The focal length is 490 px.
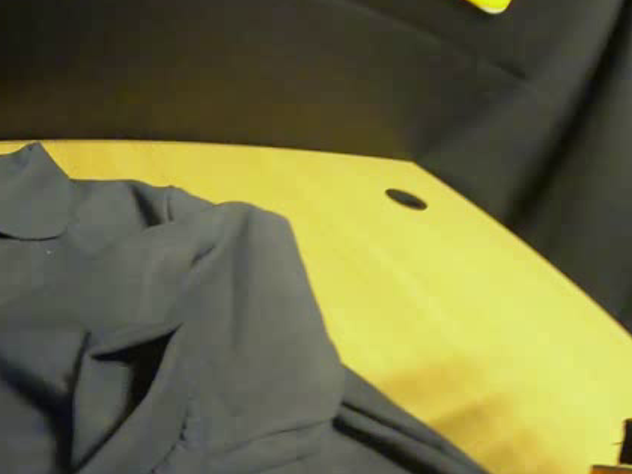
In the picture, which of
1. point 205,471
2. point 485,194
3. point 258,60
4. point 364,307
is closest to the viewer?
point 205,471

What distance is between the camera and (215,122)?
1.661ft

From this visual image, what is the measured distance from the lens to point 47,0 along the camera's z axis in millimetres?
317

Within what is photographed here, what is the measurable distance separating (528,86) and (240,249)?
60.7 centimetres

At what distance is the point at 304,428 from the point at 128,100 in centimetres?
38.3

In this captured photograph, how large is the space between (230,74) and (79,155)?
0.590 ft

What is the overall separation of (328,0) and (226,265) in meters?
0.351

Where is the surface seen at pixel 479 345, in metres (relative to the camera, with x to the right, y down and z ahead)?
(0.144, 0.099, 0.389)

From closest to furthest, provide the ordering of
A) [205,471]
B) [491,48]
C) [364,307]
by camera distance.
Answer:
[205,471]
[364,307]
[491,48]

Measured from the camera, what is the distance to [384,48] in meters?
0.528

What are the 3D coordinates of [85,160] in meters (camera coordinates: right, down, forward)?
(-0.215, -0.089, 0.416)

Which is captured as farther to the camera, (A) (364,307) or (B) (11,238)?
(A) (364,307)

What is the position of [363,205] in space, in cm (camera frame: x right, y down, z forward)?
(5.2, -3.9, 52.2)

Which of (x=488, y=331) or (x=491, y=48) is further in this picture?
(x=491, y=48)

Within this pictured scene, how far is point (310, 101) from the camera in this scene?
1.774 ft

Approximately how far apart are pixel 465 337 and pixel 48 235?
33.9 cm

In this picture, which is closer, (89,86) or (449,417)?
(449,417)

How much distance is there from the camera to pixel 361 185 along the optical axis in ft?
1.853

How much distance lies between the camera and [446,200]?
2.100 feet

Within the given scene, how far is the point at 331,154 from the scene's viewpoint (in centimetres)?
62.5

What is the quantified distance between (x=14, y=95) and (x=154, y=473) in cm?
39.9

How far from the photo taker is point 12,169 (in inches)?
13.79

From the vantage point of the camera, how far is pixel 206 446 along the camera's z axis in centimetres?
17.9
